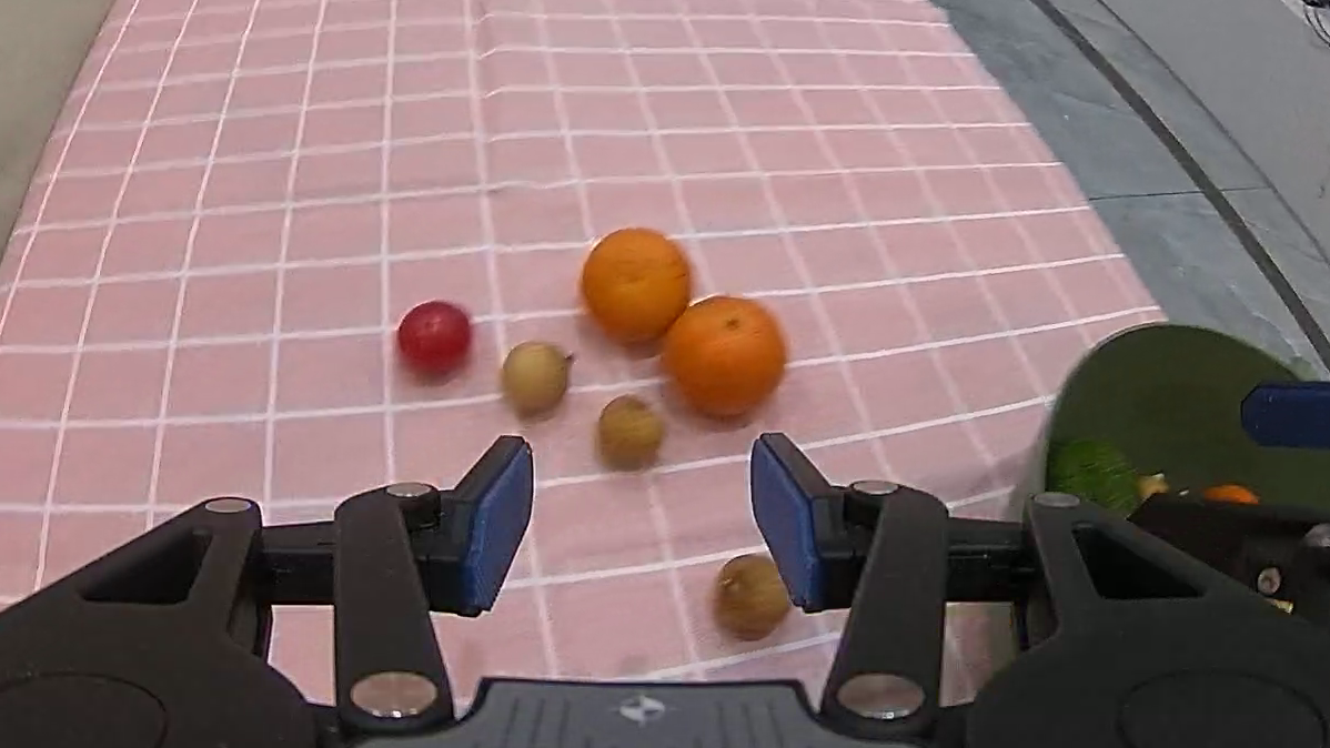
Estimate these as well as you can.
Panning which way, left or right, would be sensible if you want the red cherry tomato seen at (435, 330) centred in the shot?
left

Cutting the print down the middle and keeping only the right piece, would you still have most of the pink cloth seen at (429, 39)?
no

